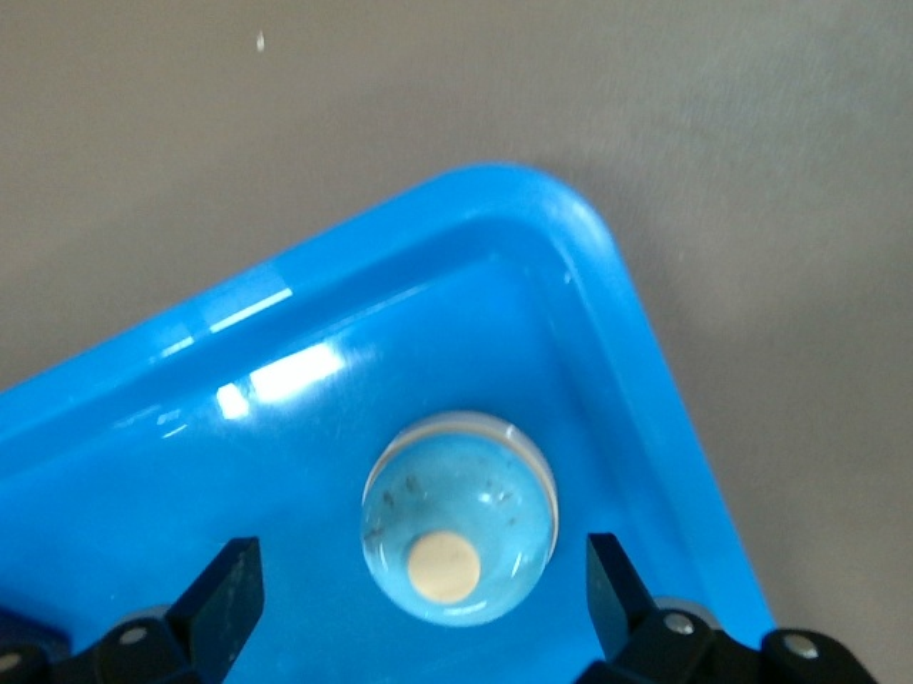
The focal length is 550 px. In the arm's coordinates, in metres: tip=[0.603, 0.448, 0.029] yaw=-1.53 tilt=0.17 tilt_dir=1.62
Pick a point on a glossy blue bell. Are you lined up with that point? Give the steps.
Glossy blue bell: pixel (458, 519)
Where the gripper would land: (423, 544)
Offset right in the image ~ 0.012 m
Offset up in the image ~ 0.013 m
Image right, in the arm's axes = (cos(yaw), sin(yaw)) = (cos(-1.53), sin(-1.53)) = (0.041, -0.999)
Image up, in the arm's axes = (-sin(yaw), cos(yaw)) = (0.999, 0.041)
Move = offset right * image right + offset up * image up = 0.012 * (0.041, -0.999) + 0.013 * (0.999, 0.041) = (0.013, -0.011) m
New position = tip + move = (0.603, 0.448) + (0.013, -0.011) = (0.616, 0.437) m
Length of the move = sqrt(0.013**2 + (-0.011)**2) = 0.017 m
Lined up (within 0.02 m)? 0.017 < 0.02, so yes
